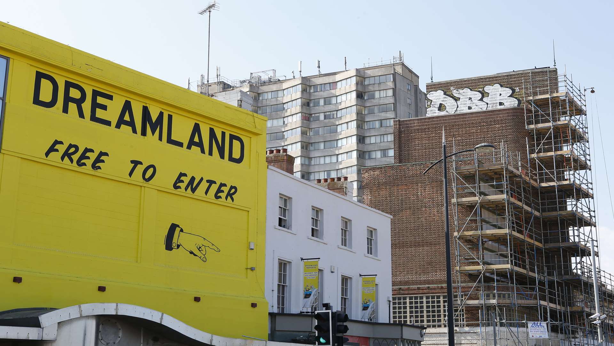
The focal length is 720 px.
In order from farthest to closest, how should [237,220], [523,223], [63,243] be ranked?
[523,223] → [237,220] → [63,243]

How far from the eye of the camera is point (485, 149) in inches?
1795

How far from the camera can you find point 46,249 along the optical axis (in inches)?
707

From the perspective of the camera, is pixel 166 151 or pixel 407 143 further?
pixel 407 143

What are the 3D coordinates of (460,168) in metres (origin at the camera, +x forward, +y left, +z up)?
(42.72, -9.02, 0.29)

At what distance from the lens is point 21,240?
1745 cm

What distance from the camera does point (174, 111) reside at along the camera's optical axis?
71.7 ft

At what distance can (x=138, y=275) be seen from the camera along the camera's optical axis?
19906 millimetres

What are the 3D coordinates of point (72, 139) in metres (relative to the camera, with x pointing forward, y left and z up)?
(18.83, 6.10, 0.86)

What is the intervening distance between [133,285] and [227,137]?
20.3ft

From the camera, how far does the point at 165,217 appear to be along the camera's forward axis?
69.1 feet

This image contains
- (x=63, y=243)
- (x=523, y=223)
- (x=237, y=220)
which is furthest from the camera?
(x=523, y=223)

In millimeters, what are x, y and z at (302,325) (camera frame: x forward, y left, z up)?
(25656, 153, -5385)

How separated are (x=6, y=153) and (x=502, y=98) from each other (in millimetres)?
37701

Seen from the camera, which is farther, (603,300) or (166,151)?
(603,300)

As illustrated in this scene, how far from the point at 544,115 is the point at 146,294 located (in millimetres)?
34106

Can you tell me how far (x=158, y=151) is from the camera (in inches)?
831

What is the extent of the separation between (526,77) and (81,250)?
37.6m

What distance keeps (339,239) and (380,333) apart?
4.36 meters

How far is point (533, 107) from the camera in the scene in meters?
46.7

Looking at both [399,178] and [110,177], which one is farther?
[399,178]

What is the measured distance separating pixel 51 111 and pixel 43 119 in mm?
366

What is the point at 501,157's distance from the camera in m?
42.6
